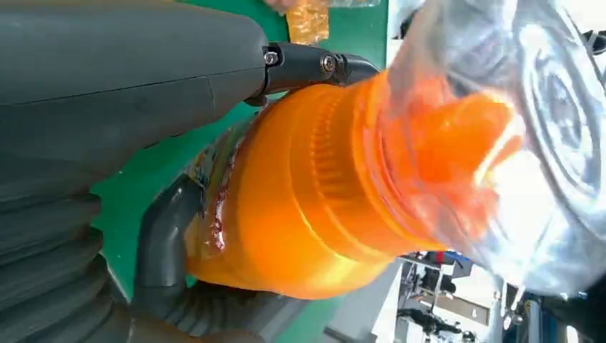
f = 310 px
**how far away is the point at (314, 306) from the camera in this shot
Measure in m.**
around 0.76 m

